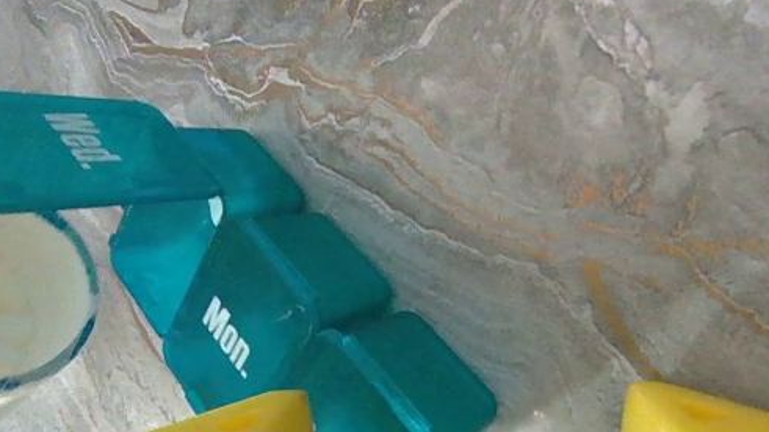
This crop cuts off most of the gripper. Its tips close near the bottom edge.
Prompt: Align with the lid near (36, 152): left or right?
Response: left

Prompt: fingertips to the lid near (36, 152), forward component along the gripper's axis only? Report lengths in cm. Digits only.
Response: 1.6

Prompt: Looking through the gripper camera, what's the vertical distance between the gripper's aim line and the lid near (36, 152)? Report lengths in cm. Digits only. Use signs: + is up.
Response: 3.7

